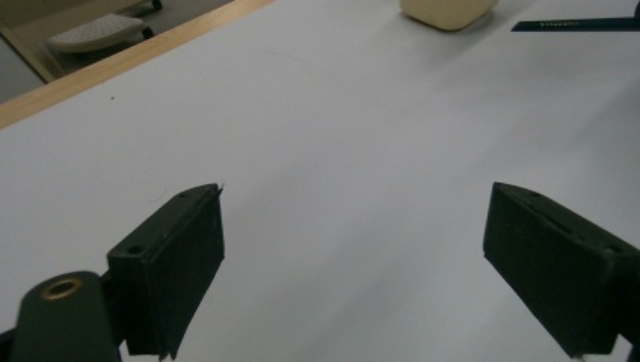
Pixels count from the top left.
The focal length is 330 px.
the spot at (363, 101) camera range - 275 mm
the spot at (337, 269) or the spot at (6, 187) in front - The spot at (337, 269)
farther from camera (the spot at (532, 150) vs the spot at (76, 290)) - The spot at (532, 150)
